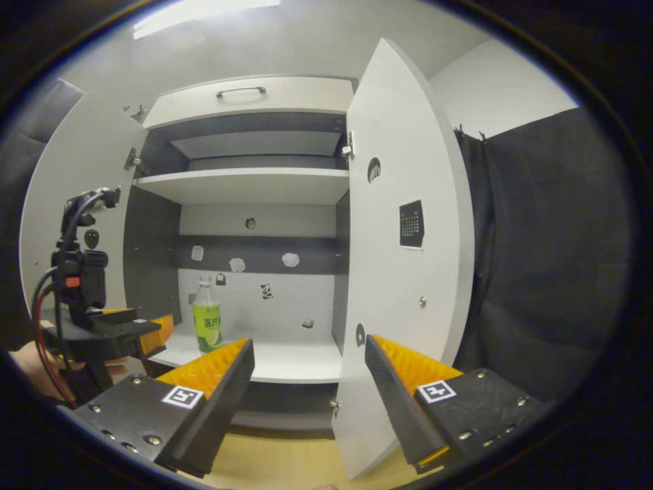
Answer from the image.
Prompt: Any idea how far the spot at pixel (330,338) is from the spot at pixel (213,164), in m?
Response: approx. 0.738 meters

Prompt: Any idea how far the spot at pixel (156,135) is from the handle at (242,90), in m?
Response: approx. 0.245 meters

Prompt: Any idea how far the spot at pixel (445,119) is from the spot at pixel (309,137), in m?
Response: approx. 0.459 meters

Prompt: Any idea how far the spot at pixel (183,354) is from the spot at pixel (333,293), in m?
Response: approx. 0.468 meters

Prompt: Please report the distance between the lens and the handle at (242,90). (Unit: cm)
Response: approx. 34.7 centimeters

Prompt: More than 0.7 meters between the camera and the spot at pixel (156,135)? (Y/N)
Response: N

